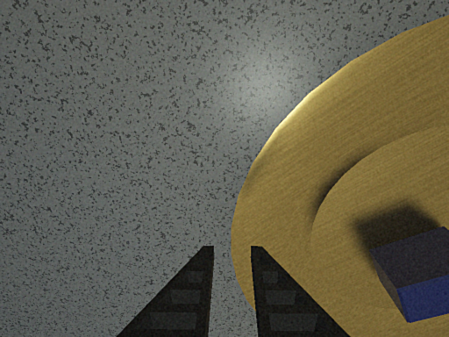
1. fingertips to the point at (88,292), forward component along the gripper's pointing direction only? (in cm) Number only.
4.5
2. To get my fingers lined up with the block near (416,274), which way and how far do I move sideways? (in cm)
right: 9.7
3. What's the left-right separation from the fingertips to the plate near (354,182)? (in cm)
right: 6.8
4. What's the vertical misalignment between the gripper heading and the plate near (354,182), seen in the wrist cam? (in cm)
up: 1.7
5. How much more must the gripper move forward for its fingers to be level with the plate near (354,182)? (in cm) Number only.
3.7
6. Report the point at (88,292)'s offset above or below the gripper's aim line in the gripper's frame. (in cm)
down: 8.5
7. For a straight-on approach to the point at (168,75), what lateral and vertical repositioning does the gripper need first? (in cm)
left: 3.2, then up: 7.2
